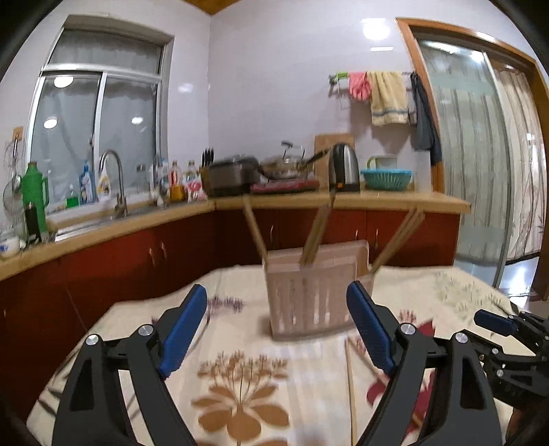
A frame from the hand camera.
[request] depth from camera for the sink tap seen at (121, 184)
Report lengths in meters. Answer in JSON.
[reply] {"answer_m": 0.928}
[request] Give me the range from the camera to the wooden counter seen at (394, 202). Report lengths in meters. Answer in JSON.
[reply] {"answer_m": 0.639}
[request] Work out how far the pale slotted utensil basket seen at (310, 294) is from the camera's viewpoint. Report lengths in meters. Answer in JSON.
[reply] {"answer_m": 0.303}
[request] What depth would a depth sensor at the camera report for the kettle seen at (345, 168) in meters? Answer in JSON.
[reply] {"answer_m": 0.845}
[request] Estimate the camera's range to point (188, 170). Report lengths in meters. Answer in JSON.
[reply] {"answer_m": 1.268}
